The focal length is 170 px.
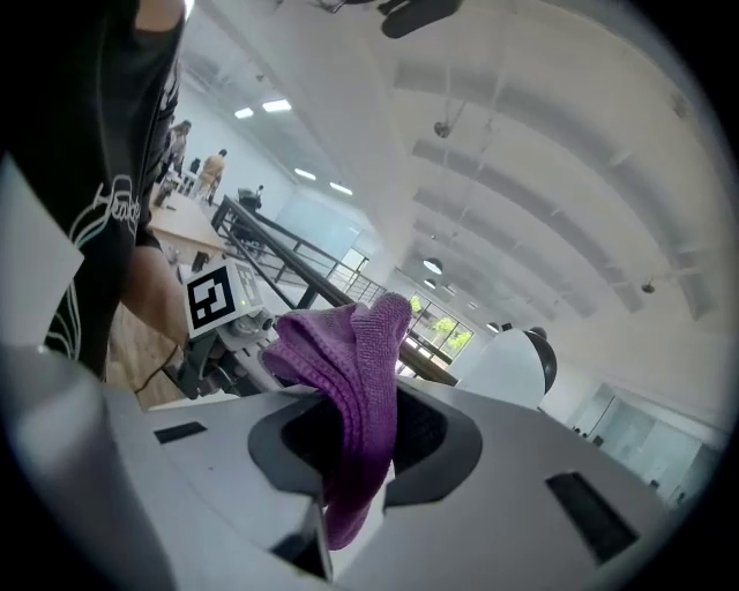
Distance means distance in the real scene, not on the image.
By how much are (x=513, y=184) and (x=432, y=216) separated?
2.581 metres

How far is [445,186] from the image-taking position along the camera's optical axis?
3.273 metres

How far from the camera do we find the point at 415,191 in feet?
12.759

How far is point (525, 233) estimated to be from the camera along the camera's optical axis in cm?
269.5

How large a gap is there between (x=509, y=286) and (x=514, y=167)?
388.8 cm

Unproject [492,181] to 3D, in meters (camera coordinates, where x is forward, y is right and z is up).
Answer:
(2.337, 2.105, 1.891)

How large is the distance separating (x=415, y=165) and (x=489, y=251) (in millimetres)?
2878

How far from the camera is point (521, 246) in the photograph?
306.7 cm

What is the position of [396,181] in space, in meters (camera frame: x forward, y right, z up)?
(3.360, 0.572, 2.359)

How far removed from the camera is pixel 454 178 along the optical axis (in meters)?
2.880

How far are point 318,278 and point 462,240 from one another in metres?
4.881

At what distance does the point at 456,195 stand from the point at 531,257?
2222 mm

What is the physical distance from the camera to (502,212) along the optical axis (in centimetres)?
275.4

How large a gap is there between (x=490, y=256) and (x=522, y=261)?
94.9cm

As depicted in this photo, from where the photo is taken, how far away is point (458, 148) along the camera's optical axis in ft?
7.168

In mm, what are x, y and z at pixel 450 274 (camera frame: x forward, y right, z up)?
(5518, 2710, 589)

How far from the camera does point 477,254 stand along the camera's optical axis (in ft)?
15.050

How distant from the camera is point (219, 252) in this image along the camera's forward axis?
101.8cm
